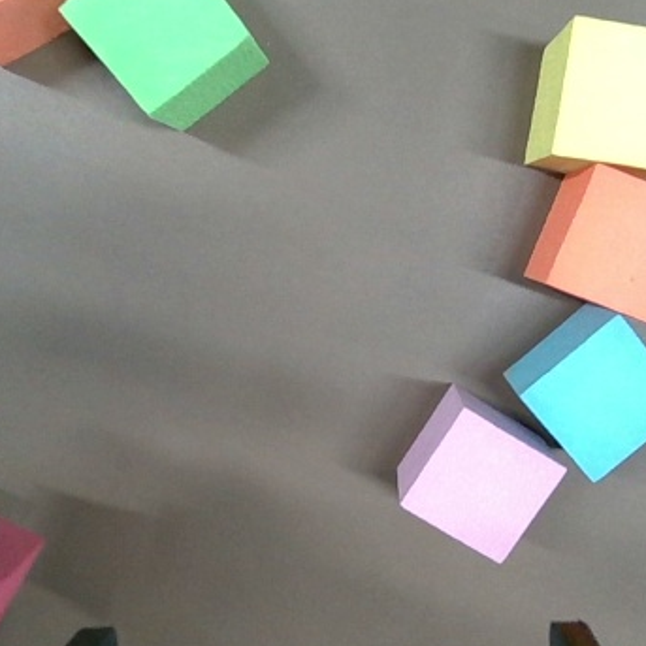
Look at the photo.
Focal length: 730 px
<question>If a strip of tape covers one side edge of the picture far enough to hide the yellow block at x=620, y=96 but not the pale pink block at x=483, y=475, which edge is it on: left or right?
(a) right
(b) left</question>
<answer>a</answer>
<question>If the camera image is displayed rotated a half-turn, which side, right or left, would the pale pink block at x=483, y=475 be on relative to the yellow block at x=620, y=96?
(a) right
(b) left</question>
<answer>a</answer>
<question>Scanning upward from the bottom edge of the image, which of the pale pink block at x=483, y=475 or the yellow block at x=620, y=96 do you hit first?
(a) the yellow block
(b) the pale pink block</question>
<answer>b</answer>
